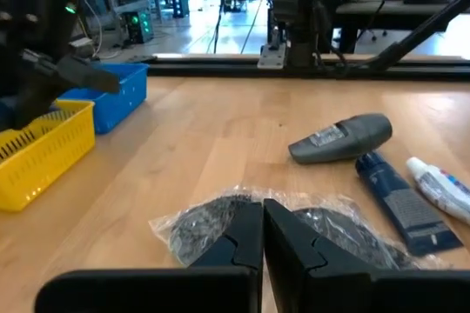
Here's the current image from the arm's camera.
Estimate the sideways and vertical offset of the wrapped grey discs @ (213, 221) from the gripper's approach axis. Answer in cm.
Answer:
Left: 2.8 cm, down: 7.6 cm.
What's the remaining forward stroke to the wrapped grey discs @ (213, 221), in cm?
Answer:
11.3 cm.
